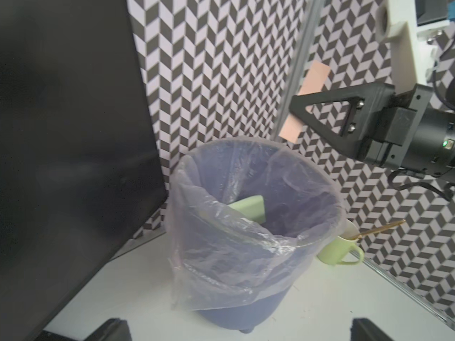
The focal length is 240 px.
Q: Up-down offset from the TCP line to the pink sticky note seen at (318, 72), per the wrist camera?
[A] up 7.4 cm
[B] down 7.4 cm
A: [A]
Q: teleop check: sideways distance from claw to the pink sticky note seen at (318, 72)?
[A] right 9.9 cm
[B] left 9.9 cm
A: [A]
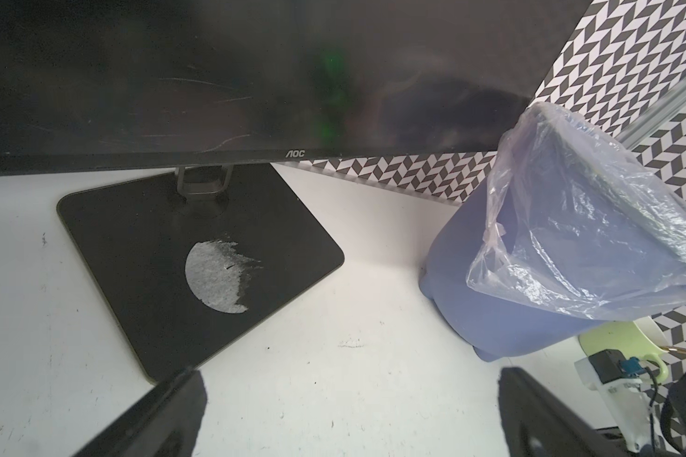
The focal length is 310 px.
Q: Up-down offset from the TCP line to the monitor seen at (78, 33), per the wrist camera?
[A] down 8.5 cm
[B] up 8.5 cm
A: [B]
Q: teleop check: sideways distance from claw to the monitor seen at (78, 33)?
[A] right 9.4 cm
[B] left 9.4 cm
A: [B]
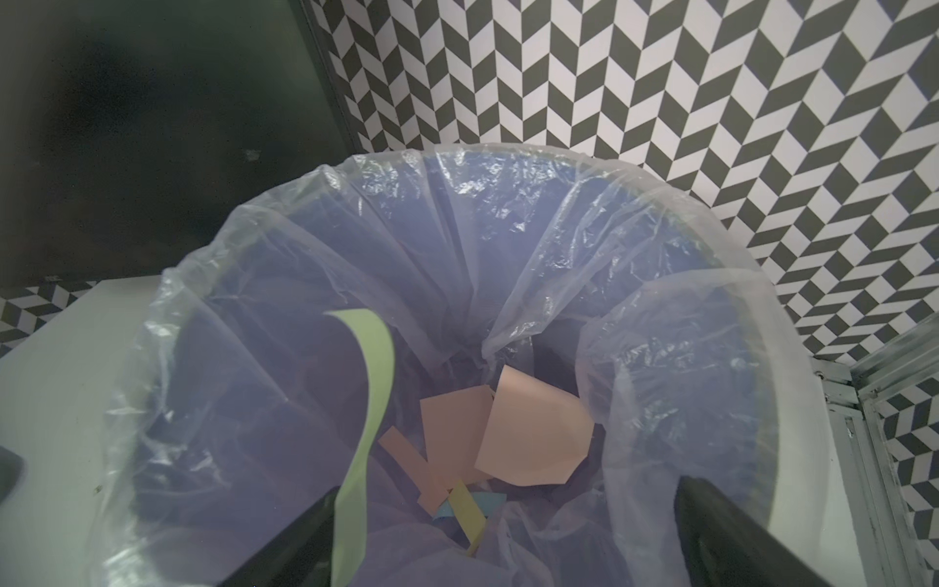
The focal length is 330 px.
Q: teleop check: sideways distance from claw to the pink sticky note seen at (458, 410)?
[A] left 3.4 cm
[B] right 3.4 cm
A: [A]
